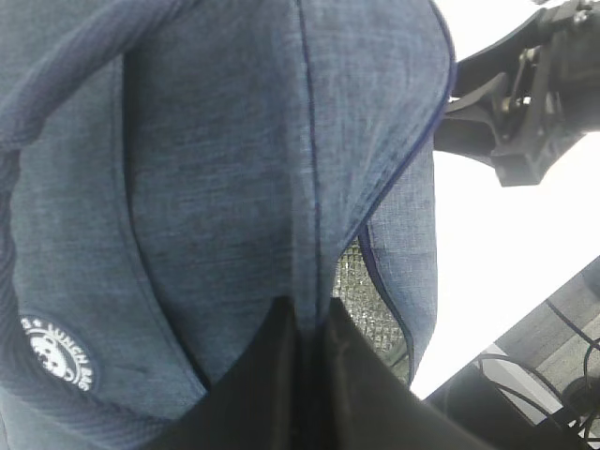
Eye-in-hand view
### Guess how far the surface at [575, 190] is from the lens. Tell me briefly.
Around 17.5 in.

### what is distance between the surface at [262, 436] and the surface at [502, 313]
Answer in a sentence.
My estimate is 16.7 in.

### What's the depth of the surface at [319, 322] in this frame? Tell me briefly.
Looks like 4.0 in.

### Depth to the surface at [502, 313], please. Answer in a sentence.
Its depth is about 17.1 in.

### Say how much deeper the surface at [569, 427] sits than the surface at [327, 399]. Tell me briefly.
Approximately 19.2 in.

